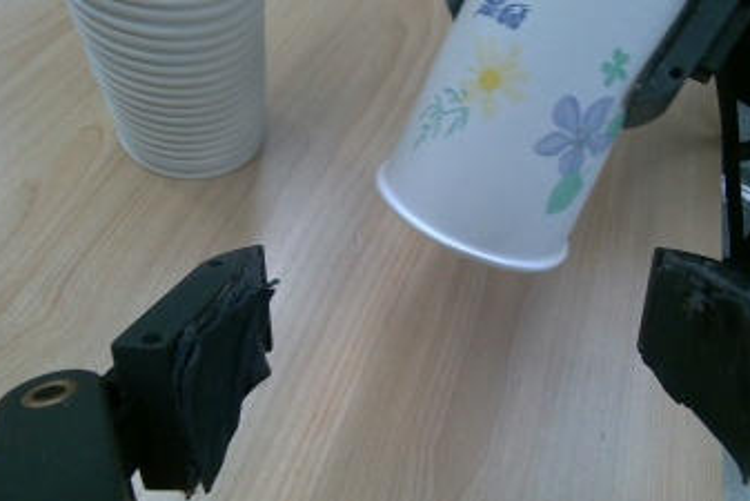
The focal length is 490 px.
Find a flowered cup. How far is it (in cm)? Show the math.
Pixel: (488, 174)
Edge pixels: (437, 63), (610, 144)
Span in pixels = sqrt((610 - 437)^2 + (144 - 63)^2) = 191 px
True span ≈ 5.3 cm
Depth = focal length * true span / span in pixels = 490 * 5.3 / 191 = 13.6 cm
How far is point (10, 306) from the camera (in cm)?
19.2
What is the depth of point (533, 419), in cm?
22.0
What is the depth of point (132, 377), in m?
0.06
